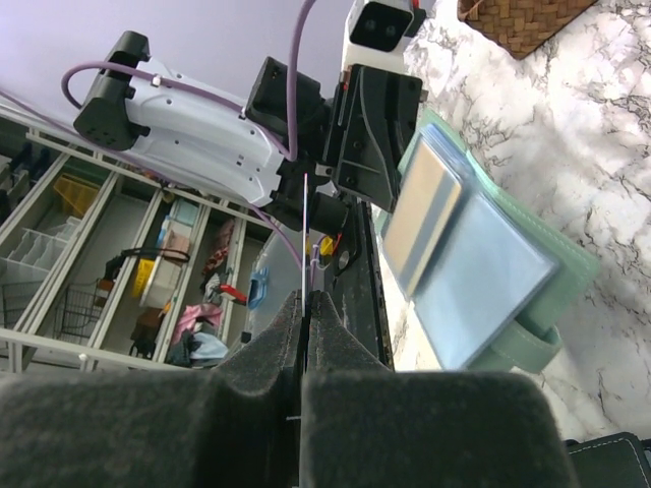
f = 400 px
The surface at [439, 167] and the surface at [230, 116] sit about 30.3 cm from each other.
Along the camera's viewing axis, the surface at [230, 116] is 45.1 cm out.
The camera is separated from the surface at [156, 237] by 262.0 cm.
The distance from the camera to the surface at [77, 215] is 245.7 cm.
